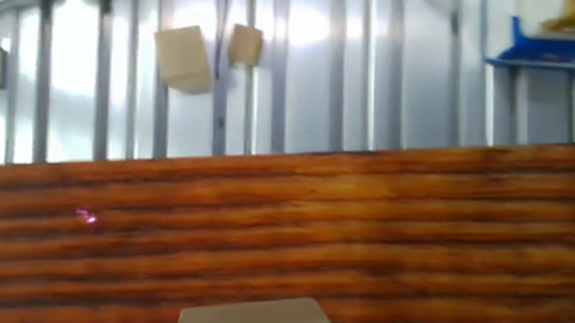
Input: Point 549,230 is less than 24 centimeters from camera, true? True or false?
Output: False
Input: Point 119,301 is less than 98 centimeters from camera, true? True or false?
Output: True
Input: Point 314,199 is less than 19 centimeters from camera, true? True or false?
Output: False
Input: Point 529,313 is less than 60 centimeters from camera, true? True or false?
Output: True
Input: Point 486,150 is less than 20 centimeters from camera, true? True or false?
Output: False
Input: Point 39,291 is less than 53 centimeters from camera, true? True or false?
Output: True
